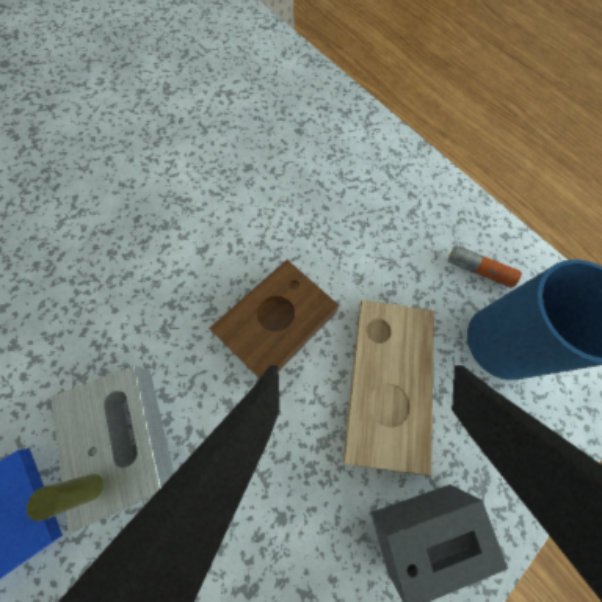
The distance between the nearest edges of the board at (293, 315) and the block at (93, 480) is 57 mm.
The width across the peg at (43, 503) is 16 mm.
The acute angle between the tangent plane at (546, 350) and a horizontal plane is 90 deg.
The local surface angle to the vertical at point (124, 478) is 90 deg.
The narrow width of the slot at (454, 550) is 12 mm.
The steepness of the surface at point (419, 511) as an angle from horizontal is 90 deg.
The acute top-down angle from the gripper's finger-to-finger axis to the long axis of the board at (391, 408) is 82 deg.
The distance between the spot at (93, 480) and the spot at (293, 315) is 173 mm.
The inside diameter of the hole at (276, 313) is 31 mm.
